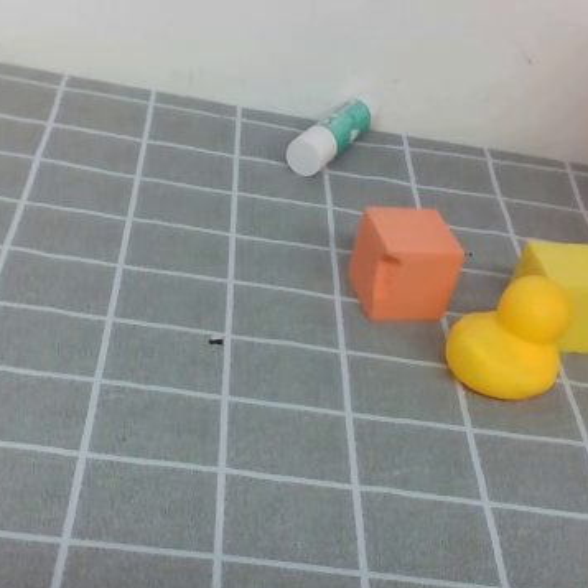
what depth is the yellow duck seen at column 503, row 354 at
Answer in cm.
42 centimetres

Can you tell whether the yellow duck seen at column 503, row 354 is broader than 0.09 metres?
no

